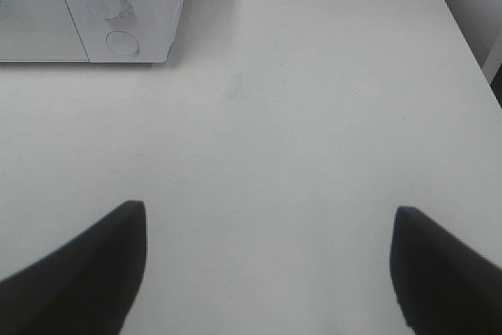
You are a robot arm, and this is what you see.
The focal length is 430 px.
> Looking at the wrist camera feed, what's the up/down separation between the round button seen at (105, 0) and the gripper's pointing line?
A) up 31 millimetres
B) down 31 millimetres
A
> The round button seen at (105, 0) on the left side of the tool?
A) Yes
B) No
A
> From this vantage point, how far off is the round button seen at (105, 0)?
A) 842 millimetres
B) 441 millimetres
B
